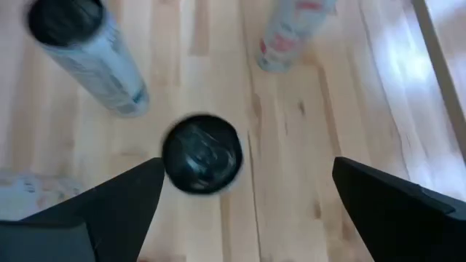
I'd like to know the width of the black lid at (201, 150). Report lengths in millimeters.
The width across the black lid at (201, 150) works out to 52 millimetres.
Depth reading at the black lid at (201, 150), in millimeters?
Measured from the camera, the black lid at (201, 150) is 158 millimetres away.
